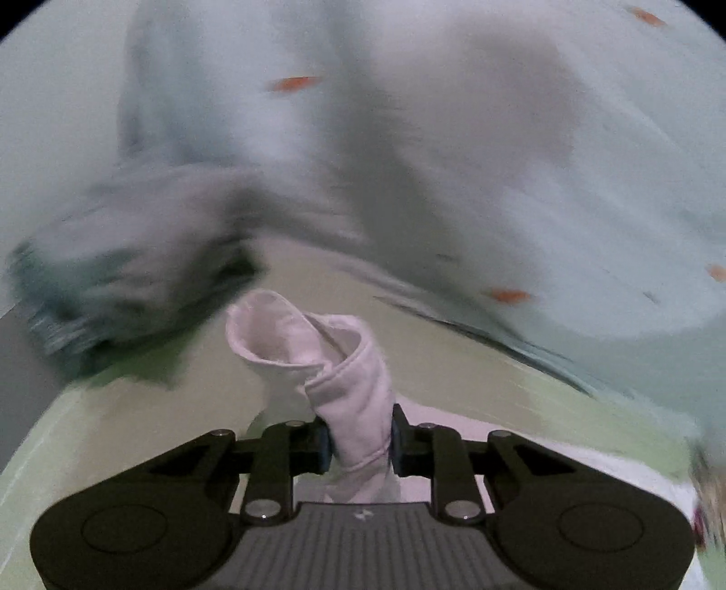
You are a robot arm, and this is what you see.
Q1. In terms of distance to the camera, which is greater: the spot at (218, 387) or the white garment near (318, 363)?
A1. The spot at (218, 387)

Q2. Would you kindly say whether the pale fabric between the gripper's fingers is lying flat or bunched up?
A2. Bunched up.

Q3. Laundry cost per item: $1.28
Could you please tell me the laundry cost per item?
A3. The laundry cost per item is $1.28.

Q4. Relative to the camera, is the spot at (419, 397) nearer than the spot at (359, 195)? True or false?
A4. True

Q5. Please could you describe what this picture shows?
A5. A black two-fingered gripper is pinching a bunched piece of pale fabric above a light surface, with a grey bundle and a large white cloth with small orange marks blurred in the background.

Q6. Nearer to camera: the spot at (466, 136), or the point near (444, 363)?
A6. The spot at (466, 136)

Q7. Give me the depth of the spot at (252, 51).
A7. 36.2 cm

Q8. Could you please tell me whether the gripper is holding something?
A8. Yes, it is.

